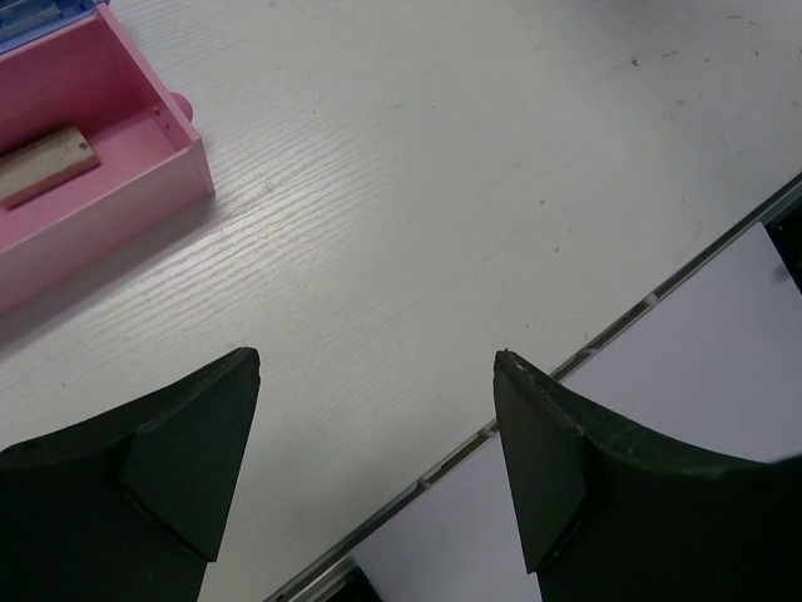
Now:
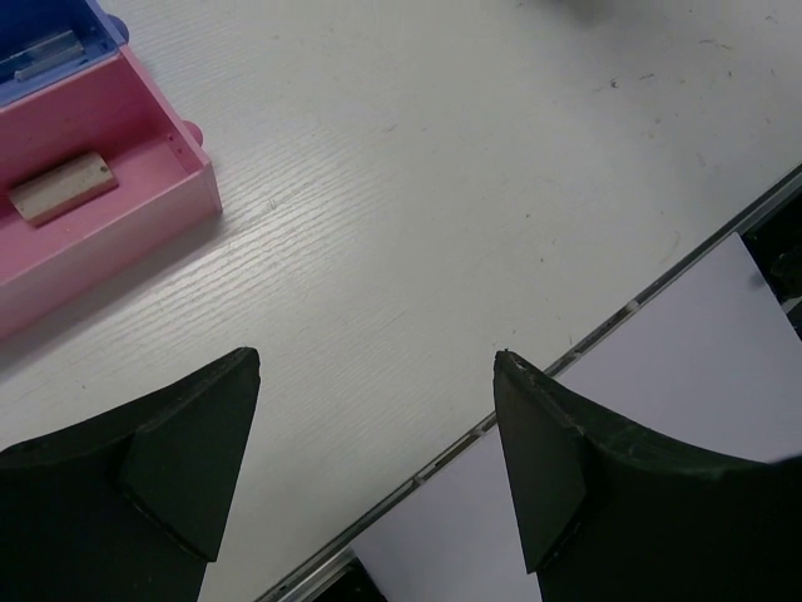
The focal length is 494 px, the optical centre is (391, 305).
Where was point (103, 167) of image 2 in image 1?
[82, 143]
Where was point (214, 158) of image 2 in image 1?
[206, 135]
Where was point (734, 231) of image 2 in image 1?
[758, 220]
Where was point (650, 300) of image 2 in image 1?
[669, 294]
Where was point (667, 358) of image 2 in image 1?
[685, 354]
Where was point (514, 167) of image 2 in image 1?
[528, 150]
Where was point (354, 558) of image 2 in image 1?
[355, 567]
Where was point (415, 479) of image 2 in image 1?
[420, 482]
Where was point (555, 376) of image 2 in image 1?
[568, 374]
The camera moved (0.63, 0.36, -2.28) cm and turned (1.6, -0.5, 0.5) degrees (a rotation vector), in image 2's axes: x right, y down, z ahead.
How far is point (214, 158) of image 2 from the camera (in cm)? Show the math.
Same point in image 1: (206, 135)
Lens distortion: small
Without the rotation = (206, 135) rotated by (-1.6, 0.5, -0.5) degrees = (211, 152)
Disparity in y = 152 − 158 = -6 px, too small to triangulate
Estimated depth ≈ 32.2 cm
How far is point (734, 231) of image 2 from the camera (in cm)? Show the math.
Same point in image 1: (758, 220)
Lens distortion: small
Without the rotation = (758, 220) rotated by (-1.6, 0.5, -0.5) degrees = (762, 230)
Disparity in x = 762 − 734 = 28 px
Pixels from centre = 762 − 391 = 371 px
Depth = (focal length × move right − pixels from centre × move ahead) / disparity = (494 × 0.63 − 371 × (-2.28)) / 28 = (311.22 − (-845.88)) / 28 = 1157.1 / 28 = 41.3 cm
